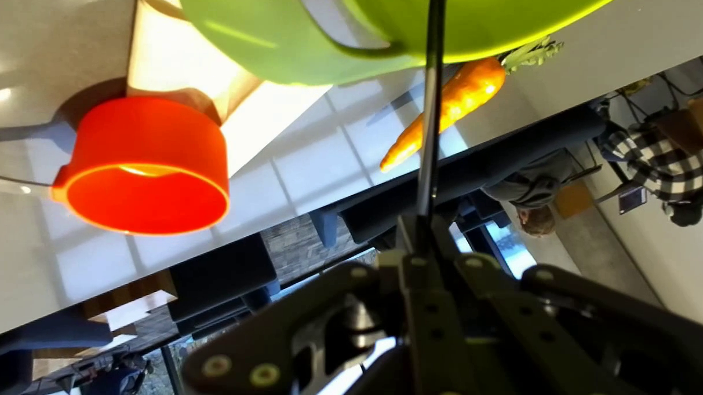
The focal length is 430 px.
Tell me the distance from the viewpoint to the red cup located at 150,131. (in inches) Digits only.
8.7

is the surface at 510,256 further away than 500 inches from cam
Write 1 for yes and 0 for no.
0

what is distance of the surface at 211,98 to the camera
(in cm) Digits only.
26.2

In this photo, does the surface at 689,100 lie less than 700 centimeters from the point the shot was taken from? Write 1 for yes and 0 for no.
1

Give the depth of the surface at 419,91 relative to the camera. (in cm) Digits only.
40.5

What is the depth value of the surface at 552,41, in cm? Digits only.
39.2

